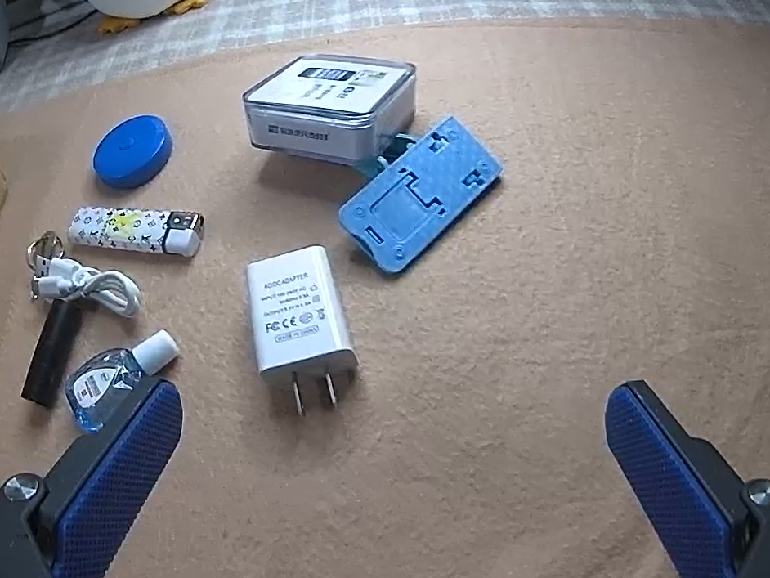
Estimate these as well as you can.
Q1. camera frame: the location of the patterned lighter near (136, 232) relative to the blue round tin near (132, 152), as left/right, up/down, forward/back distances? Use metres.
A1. 0.021m to the right, then 0.045m down, then 0.029m back

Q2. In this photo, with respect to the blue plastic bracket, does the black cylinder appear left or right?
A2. Left

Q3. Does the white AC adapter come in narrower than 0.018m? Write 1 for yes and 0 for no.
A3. 0

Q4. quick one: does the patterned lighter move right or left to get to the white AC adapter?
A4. Right

